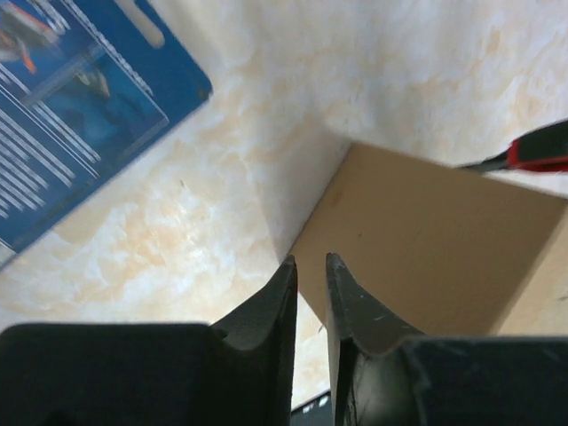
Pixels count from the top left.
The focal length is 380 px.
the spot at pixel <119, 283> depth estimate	27 cm
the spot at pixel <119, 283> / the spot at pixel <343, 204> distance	16 cm
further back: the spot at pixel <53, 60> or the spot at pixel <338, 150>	the spot at pixel <338, 150>
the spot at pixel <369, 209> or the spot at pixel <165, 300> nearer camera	the spot at pixel <369, 209>
